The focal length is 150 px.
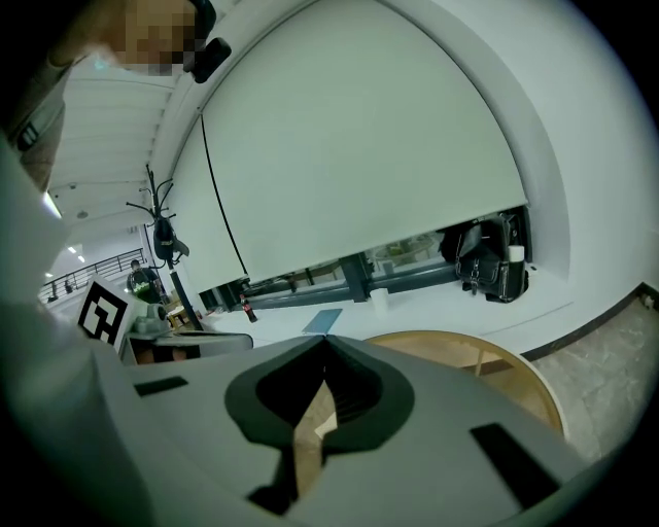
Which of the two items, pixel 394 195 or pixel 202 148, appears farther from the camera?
pixel 202 148

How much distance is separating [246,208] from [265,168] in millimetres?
308

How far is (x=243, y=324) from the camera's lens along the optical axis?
46.56 inches

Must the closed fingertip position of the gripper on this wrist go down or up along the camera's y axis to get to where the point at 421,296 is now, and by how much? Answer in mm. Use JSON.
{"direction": "down", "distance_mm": 118}

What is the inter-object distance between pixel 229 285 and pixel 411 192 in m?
2.058

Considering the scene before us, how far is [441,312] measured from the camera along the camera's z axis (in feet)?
1.672

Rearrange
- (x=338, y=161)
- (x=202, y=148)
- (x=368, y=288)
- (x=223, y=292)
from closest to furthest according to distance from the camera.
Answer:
1. (x=338, y=161)
2. (x=368, y=288)
3. (x=202, y=148)
4. (x=223, y=292)

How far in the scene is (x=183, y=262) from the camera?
6.473ft

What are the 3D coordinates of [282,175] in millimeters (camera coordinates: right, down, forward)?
(-240, -468, 776)

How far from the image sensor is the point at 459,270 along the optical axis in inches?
20.81

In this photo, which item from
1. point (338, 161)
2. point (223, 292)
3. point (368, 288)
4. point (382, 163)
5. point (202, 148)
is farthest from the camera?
point (223, 292)

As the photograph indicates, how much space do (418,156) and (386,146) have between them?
136 mm

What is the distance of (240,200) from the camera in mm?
975

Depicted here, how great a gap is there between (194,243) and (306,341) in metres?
2.176

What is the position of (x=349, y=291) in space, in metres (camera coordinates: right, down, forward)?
(0.140, 0.190, 0.933)

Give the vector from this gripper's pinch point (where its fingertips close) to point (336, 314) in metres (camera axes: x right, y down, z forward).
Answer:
(0.059, 0.239, 0.710)

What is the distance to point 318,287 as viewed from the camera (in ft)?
4.213

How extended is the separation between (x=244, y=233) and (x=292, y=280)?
74.3 cm

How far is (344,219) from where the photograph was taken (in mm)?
705

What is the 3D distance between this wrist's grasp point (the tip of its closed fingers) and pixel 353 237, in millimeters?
639

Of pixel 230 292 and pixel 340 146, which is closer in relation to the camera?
pixel 340 146

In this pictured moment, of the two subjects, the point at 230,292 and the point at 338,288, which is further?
the point at 230,292

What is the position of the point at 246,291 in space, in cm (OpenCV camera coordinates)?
(-111.0, 43.3, 200.4)

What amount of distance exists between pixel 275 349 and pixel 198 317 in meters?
2.791

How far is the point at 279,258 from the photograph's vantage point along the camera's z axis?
3.143ft

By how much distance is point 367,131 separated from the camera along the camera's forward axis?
0.540 m

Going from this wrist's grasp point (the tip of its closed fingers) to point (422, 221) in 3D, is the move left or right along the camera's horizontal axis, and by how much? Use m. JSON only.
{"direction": "right", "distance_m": 0.395}
